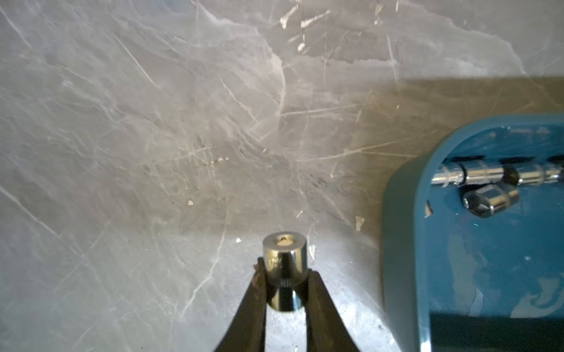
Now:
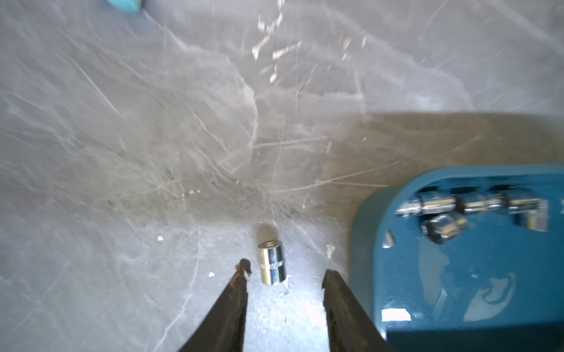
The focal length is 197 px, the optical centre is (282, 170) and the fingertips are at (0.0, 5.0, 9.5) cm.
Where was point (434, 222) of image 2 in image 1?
[479, 194]
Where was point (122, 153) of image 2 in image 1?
[158, 122]
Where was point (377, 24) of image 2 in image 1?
out of view
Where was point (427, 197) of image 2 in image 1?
[471, 166]
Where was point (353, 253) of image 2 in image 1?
[385, 226]
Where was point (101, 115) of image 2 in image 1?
[139, 86]
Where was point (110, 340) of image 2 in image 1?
[144, 297]
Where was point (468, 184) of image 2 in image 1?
[521, 153]
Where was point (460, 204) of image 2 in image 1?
[510, 175]
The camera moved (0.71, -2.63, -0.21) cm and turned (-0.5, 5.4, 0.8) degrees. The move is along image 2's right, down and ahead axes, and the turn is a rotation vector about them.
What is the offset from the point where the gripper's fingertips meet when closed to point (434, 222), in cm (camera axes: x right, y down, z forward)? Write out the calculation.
In image 1: (479, 194)
Lens distortion: small
With the camera's turn undone = (479, 194) rotated by (0.5, -5.4, -0.8) degrees = (445, 188)
Disparity in y = 188 - 222 = -34 px
Pixels from centre = 188 - 170 = 18 px
Depth = (focal length × move down - pixels from centre × move ahead) / disparity = (197 × (-2.63) - 18 × (-0.21)) / (-34) = (-518.11 - (-3.78)) / (-34) = -514.33 / (-34) = 15.1 cm
Right of the camera ≈ 11.6 cm
Down from the camera ≈ 3.7 cm
From the fingertips = (right, down, depth) - fingertips = (11.6, 3.7, 15.1) - (0.0, 5.0, 9.5) = (11.6, -1.3, 5.6) cm
Is that point where the fingertips would close? no
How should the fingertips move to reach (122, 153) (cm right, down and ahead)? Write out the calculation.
In image 1: (158, 122)
Lens distortion: small
With the camera's turn undone = (158, 122) rotated by (0.5, -5.4, -0.8) degrees = (129, 119)
Disparity in y = 119 - 153 = -34 px
Pixels from centre = 119 - 170 = -51 px
Depth = (focal length × move down - pixels from centre × move ahead) / disparity = (197 × (-2.63) - (-51) × (-0.21)) / (-34) = (-518.11 - 10.71) / (-34) = -528.82 / (-34) = 15.6 cm
Right of the camera = (x - centre x) × depth / focal length = (122 - 282) × 15.6 / 197 = -12.7 cm
Down from the camera = (y - centre y) × depth / focal length = (153 - 170) × 15.6 / 197 = -1.3 cm
From the fingertips = (right, down, depth) - fingertips = (-12.7, -1.3, 15.6) - (0.0, 5.0, 9.5) = (-12.7, -6.3, 6.1) cm
Is that point where the fingertips would close? no
